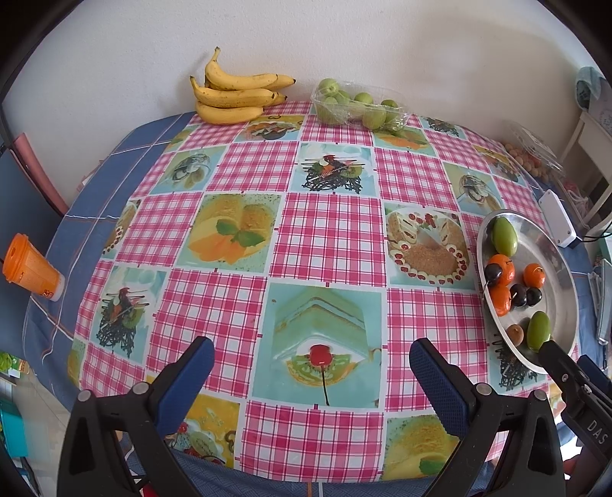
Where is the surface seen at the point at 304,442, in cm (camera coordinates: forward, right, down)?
(16.1, -0.5, 14.7)

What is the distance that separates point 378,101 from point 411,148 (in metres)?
0.160

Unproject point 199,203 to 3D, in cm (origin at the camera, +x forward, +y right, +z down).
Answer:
(28.9, -15.3, -9.0)

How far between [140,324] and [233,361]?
0.408 feet

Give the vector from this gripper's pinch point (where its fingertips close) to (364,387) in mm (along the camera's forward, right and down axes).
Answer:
(54, 48, 68)

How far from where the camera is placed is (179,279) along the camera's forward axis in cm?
23.8

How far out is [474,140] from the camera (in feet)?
1.256

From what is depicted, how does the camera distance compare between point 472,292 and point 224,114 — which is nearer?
point 472,292

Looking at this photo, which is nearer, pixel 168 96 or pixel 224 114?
pixel 224 114

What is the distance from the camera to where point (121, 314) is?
0.706 feet

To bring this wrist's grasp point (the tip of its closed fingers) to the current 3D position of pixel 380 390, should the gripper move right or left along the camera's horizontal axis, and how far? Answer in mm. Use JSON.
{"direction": "right", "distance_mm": 63}

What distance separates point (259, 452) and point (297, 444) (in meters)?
0.034

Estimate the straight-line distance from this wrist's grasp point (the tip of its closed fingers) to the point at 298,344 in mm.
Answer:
82

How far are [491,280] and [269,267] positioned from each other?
0.239 metres

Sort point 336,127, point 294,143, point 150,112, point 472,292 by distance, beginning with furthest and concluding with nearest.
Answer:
1. point 150,112
2. point 336,127
3. point 294,143
4. point 472,292

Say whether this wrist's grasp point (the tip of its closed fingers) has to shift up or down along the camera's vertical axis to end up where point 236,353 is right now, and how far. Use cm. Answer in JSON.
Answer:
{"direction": "down", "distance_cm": 4.3}

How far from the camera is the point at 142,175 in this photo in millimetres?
339

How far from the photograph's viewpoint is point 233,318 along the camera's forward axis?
21.7 cm

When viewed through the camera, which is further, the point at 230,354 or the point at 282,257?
the point at 282,257

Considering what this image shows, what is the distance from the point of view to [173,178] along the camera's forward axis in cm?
32.3

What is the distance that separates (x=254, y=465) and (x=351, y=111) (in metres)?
0.489

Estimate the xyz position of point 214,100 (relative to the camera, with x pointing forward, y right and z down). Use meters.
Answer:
(0.358, -0.196, -0.344)

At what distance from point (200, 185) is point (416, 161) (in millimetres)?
340

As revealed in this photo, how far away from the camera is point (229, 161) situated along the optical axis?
330mm

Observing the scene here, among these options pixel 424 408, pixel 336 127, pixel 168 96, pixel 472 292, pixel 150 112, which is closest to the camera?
pixel 424 408

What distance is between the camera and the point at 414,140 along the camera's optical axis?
0.357 metres

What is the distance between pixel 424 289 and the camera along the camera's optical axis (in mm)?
227
